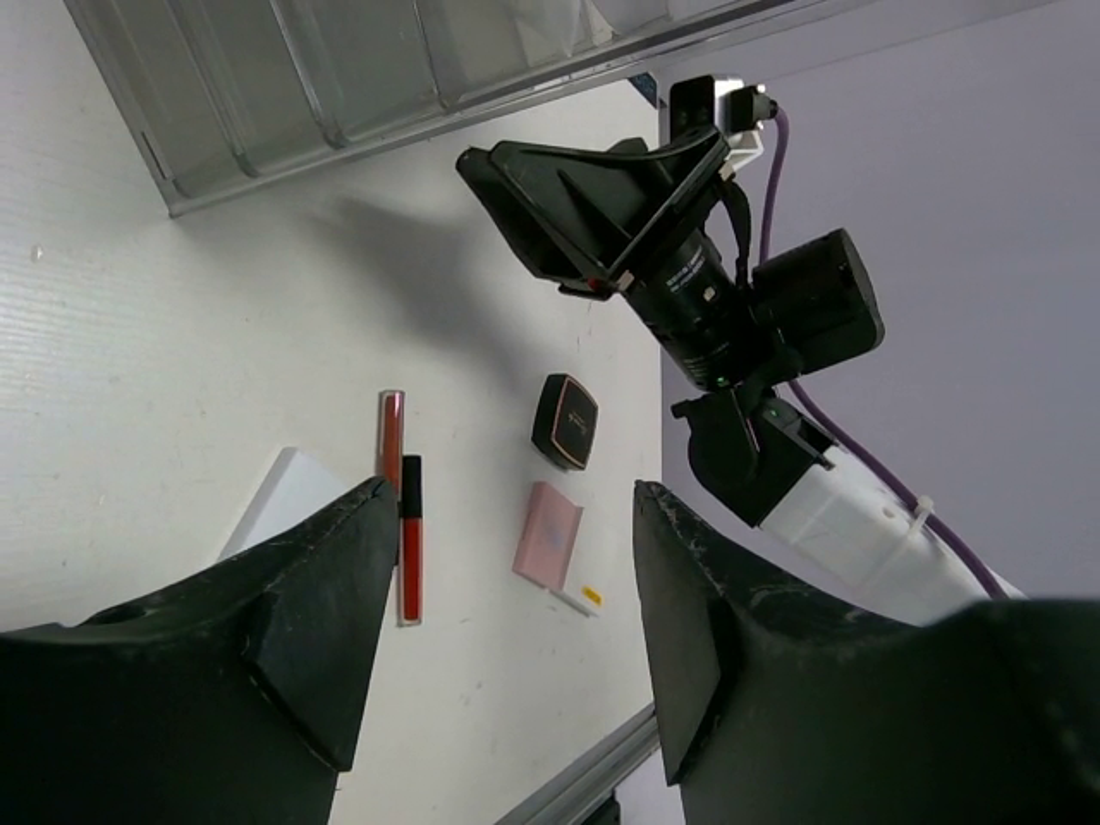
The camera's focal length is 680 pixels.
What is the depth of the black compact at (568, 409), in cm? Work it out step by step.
Actual span ≈ 7.2 cm
Edges: (556, 465), (575, 379)
Span in the image = sqrt((575 - 556)^2 + (465 - 379)^2) = 88 px
Distance from the camera = focal length * actual span / span in the image = 680 * 7.2 / 88 = 55.6 cm
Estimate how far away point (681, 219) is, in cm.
34.6
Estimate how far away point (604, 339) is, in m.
0.646
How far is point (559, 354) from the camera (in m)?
0.576
